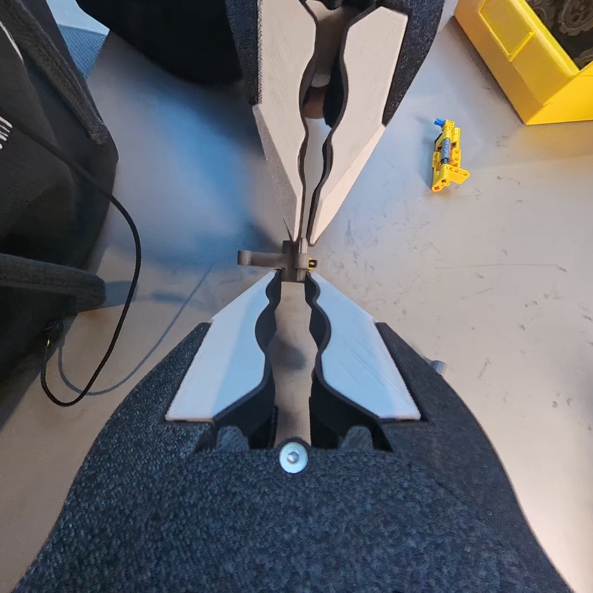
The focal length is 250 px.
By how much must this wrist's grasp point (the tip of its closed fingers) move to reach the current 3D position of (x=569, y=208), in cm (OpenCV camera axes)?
(25.9, -6.9, 8.3)

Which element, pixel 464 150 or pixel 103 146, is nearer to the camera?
pixel 103 146

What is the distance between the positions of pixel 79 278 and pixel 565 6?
48.0 cm

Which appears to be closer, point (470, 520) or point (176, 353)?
point (470, 520)

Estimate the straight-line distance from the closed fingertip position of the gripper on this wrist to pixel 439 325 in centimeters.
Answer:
11.2

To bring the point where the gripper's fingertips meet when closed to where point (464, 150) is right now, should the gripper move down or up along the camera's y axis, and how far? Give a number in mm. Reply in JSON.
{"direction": "up", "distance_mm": 126}

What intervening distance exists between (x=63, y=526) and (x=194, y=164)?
0.669 ft

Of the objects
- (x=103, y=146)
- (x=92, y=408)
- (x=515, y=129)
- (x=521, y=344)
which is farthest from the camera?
(x=515, y=129)

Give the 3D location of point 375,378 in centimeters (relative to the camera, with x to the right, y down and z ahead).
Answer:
(2.3, 2.4, 7.3)

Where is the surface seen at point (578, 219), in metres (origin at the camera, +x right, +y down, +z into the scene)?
(0.264, -0.072, 0.233)

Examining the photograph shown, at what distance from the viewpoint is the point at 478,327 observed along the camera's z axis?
182 mm

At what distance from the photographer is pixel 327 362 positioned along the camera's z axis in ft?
0.256

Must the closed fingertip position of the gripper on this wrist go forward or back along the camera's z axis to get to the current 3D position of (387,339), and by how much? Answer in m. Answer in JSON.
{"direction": "back", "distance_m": 0.066}

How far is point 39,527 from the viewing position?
115 millimetres

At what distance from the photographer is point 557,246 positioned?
8.60 inches

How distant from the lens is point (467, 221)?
21.2cm

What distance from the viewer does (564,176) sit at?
25.0 cm

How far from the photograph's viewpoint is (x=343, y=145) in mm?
117

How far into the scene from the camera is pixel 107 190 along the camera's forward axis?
0.545 ft

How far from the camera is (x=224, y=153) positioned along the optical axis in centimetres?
19.5

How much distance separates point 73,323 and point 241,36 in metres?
0.167

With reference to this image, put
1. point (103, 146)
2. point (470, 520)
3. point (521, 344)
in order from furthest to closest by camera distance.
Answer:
1. point (521, 344)
2. point (103, 146)
3. point (470, 520)

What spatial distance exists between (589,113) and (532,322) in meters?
0.268

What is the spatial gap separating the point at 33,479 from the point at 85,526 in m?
0.124

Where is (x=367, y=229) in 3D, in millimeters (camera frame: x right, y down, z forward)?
(56, -53, 194)

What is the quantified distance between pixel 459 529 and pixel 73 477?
16.6 centimetres

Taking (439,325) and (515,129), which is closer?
(439,325)
